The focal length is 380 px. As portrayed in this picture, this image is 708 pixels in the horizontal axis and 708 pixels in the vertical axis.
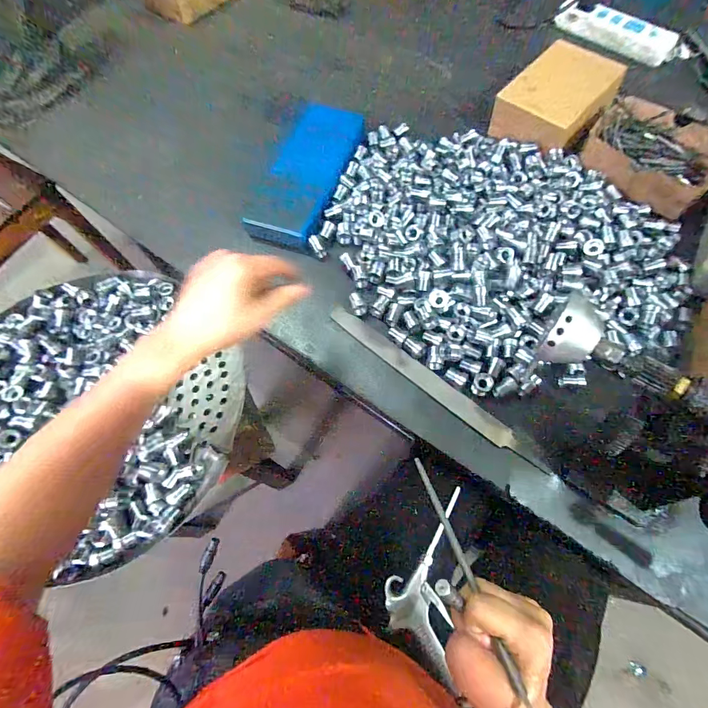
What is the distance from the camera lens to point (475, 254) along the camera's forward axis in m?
0.45

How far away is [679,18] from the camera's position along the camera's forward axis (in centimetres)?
62.8

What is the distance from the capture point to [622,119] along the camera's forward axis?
21.73 inches

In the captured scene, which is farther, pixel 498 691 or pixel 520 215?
pixel 520 215

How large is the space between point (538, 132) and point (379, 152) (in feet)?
0.76

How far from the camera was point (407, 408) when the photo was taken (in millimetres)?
452

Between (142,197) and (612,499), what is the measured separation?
1.01m

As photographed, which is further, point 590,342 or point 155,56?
point 155,56

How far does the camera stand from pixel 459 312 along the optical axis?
448 mm

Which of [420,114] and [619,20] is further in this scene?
[420,114]

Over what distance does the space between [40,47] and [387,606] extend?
3.240 ft

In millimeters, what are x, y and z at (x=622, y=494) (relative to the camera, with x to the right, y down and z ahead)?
(267, 139, 350)

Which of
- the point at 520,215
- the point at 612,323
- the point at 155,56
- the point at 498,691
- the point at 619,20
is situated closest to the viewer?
the point at 498,691

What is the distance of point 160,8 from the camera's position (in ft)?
2.58

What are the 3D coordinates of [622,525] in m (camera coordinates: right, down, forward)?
(0.265, 0.169, 0.346)

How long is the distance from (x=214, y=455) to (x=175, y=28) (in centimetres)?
86.5

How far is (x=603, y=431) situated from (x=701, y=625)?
0.19m

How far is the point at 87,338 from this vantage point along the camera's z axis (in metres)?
0.53

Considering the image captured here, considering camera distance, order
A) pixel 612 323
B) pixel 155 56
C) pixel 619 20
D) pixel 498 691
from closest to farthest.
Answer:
1. pixel 498 691
2. pixel 612 323
3. pixel 619 20
4. pixel 155 56

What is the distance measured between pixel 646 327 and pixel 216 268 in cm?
46.1

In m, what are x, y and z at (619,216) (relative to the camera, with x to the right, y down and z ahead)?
(0.348, -0.177, 0.482)

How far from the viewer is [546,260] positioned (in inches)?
18.05

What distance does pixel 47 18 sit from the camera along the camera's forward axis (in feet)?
2.24
